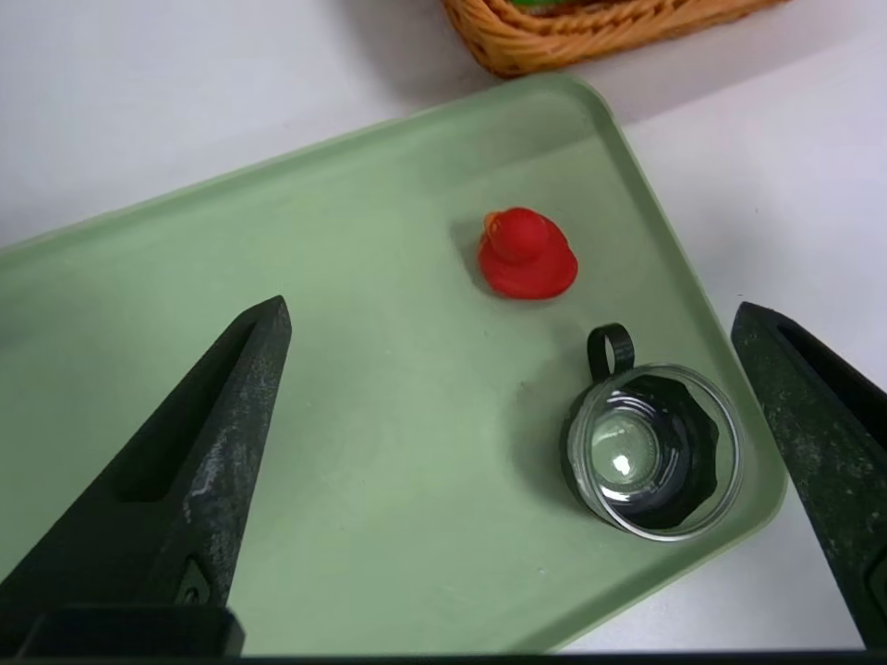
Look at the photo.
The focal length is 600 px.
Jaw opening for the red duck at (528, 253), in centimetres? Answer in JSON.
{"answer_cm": 4.8}
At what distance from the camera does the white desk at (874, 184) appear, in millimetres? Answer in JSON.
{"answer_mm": 367}
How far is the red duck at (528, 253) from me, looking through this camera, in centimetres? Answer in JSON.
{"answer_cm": 27.9}
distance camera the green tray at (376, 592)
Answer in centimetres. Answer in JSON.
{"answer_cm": 27.2}
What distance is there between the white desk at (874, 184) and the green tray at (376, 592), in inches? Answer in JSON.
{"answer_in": 14.8}
